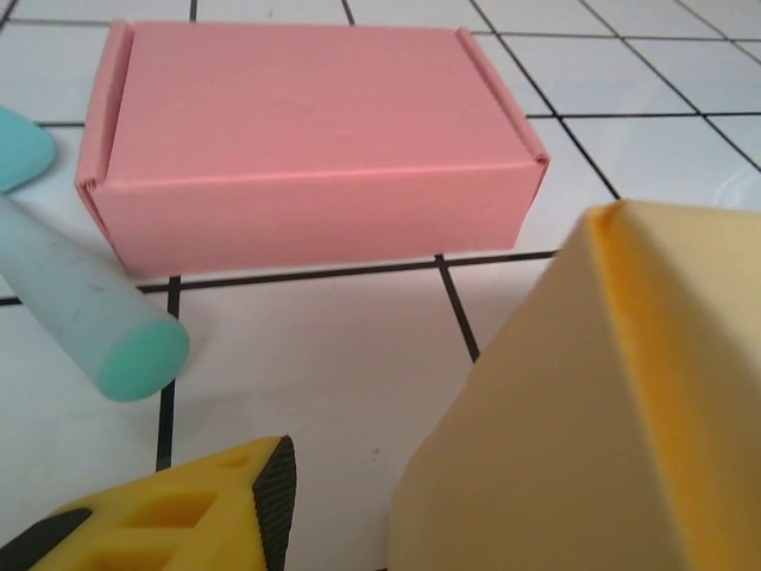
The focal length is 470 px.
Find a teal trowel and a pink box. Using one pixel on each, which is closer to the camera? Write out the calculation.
Teal trowel: at (127, 344), depth ≈ 11.5 cm
Pink box: at (246, 145), depth ≈ 15.3 cm
Comparison: 11.5 < 15.3
Answer: teal trowel
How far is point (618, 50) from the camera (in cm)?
33.1
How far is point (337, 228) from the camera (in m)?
0.17
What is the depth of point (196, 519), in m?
0.07
